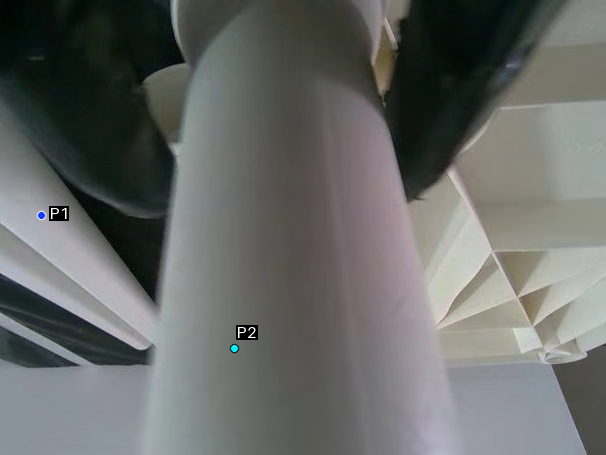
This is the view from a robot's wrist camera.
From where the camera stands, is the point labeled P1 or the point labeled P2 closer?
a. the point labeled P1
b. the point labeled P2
b. the point labeled P2
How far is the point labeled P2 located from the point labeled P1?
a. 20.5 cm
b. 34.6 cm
a. 20.5 cm
